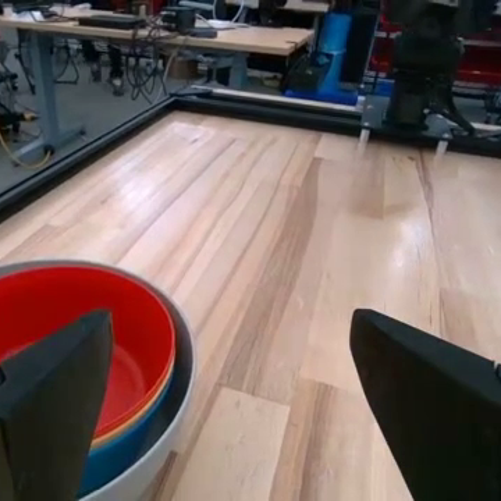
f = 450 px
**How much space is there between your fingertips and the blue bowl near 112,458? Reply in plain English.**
Something like 0.100 metres.

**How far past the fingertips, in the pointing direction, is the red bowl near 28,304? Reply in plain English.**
Close to 0.135 metres.

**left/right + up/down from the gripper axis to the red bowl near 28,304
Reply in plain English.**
To line the gripper up with the red bowl near 28,304 in its own frame, it should move 0.106 metres to the left and 0.059 metres down.

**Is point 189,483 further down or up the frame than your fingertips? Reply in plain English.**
Point 189,483 is further down in the frame.

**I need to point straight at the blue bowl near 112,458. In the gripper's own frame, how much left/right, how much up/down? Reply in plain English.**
The gripper should go 0.043 metres to the left and 0.080 metres down.

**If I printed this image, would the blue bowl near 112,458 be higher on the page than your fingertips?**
No.

